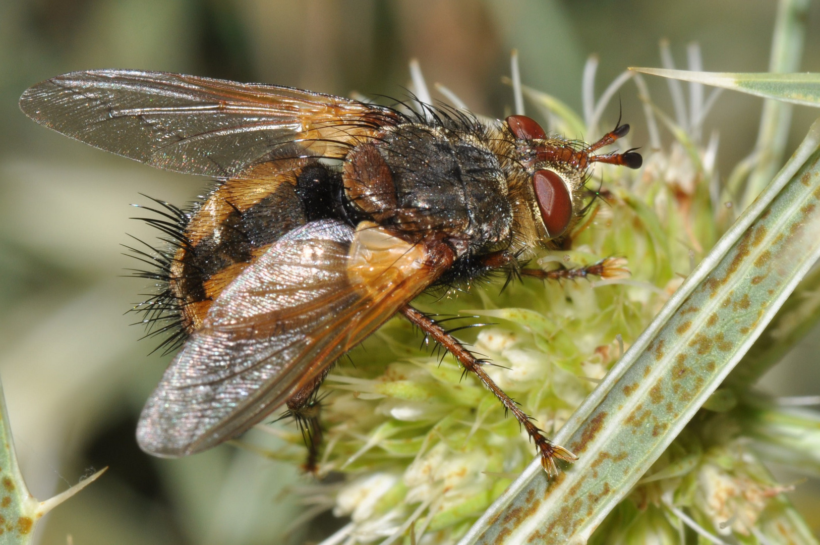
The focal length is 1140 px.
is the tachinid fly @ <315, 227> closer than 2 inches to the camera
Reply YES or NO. YES
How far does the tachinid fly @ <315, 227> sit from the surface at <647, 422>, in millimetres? 10 millimetres
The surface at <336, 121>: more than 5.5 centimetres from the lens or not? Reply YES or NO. NO
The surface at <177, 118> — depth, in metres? 0.033 metres
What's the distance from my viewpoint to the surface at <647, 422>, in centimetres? 2.5 centimetres
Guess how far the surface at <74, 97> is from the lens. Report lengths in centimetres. 3.2 centimetres
